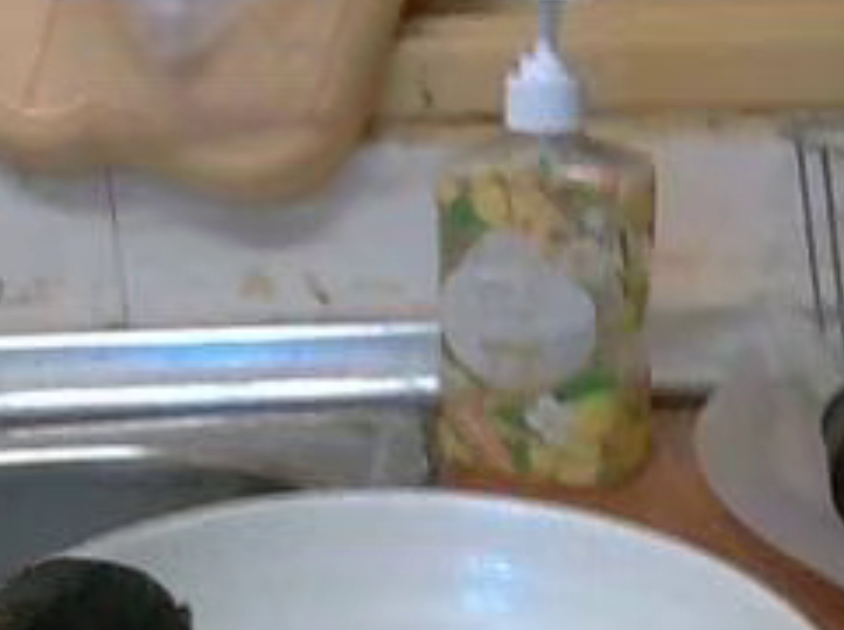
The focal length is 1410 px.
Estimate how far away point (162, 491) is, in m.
0.56
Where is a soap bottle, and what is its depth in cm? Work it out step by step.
Location: (544, 211)
Edges: (439, 231), (653, 231)
Apparent size = 653 - 439 = 214 px
Actual size ~ 7.9 cm
Depth = focal length * actual size / apparent size = 1410 * 7.9 / 214 = 52.1 cm
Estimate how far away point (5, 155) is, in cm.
60.3
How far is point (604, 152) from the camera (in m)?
0.51
